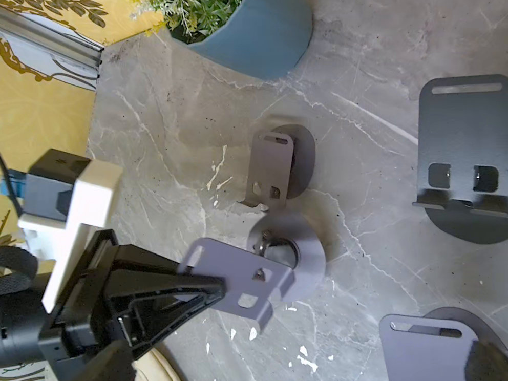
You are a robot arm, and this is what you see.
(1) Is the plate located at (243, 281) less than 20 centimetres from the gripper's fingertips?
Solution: yes
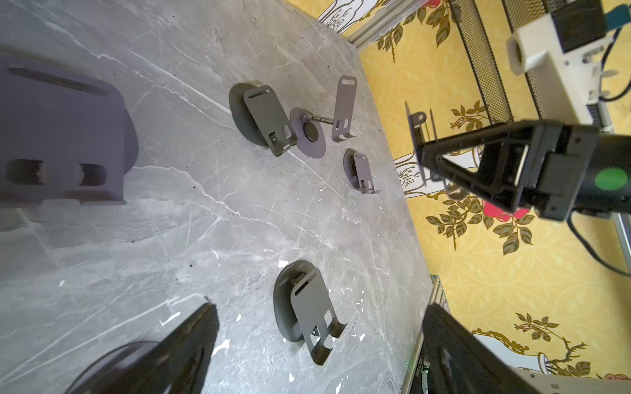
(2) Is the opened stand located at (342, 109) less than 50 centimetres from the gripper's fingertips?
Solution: yes
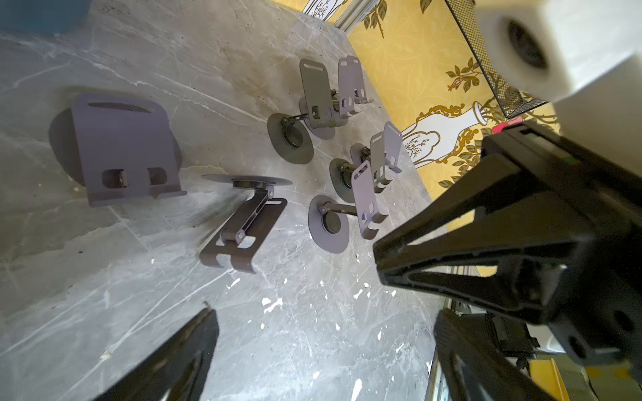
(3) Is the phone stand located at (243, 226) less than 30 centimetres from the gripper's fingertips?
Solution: yes
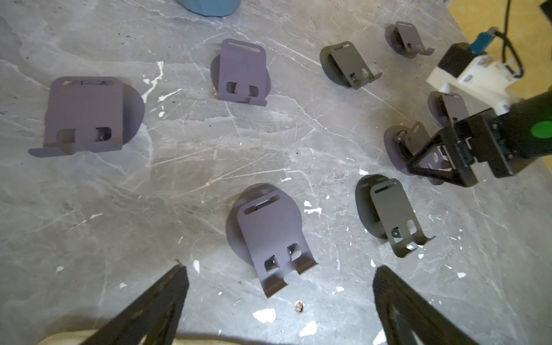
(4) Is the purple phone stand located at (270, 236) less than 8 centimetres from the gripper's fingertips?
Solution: no
